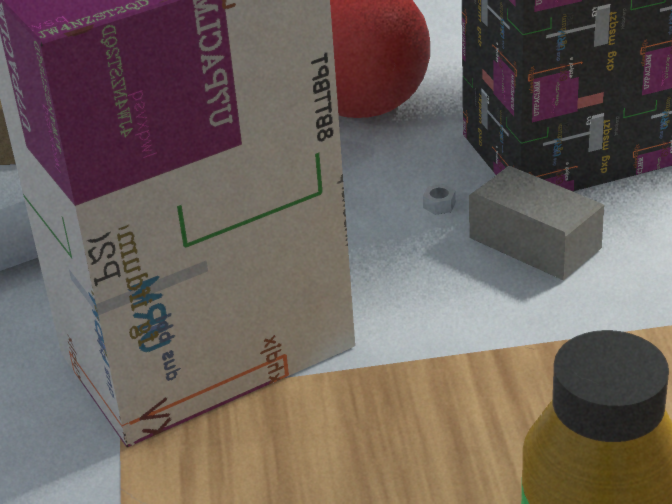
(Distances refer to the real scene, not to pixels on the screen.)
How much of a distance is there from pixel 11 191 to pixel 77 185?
0.220 m

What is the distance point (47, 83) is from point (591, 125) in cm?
26.8

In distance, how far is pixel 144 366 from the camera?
496 mm

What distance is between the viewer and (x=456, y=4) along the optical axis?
2.535 ft

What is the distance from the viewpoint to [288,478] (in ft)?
1.623

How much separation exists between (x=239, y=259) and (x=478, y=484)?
0.114m

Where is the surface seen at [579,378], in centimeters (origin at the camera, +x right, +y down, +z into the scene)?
(6.4, 3.3, 37.0)

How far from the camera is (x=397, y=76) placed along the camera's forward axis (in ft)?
2.137

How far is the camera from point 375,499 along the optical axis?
484mm

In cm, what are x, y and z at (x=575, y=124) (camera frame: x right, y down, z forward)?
(10.2, -5.4, 60.1)

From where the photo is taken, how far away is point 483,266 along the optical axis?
1.918 feet

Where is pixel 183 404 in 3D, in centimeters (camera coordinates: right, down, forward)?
(-5.6, 5.6, 51.5)

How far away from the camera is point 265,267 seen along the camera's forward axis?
0.503 meters

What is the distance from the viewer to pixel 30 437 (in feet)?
1.707

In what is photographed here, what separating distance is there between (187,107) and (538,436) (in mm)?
155

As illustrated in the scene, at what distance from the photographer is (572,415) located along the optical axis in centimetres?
37.0

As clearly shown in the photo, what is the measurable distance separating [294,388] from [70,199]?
0.419 feet

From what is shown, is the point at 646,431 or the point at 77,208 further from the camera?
the point at 77,208

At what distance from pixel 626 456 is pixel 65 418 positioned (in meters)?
0.237
